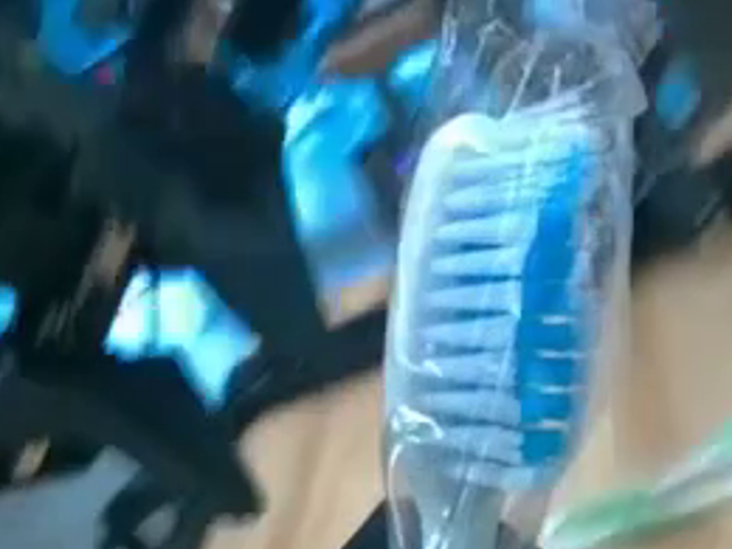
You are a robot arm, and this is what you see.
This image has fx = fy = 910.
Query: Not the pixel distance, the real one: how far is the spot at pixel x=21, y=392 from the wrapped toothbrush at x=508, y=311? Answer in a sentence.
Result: Between the spot at pixel x=21, y=392 and the wrapped toothbrush at x=508, y=311, the distance is 20.0 cm.
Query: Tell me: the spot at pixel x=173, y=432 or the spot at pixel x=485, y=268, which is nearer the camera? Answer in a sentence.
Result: Comparing the spot at pixel x=173, y=432 and the spot at pixel x=485, y=268, the smaller distance from the camera belongs to the spot at pixel x=485, y=268.
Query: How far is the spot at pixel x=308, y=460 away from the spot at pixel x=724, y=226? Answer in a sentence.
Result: Going straight from the spot at pixel x=308, y=460 to the spot at pixel x=724, y=226 covers 35.3 cm.
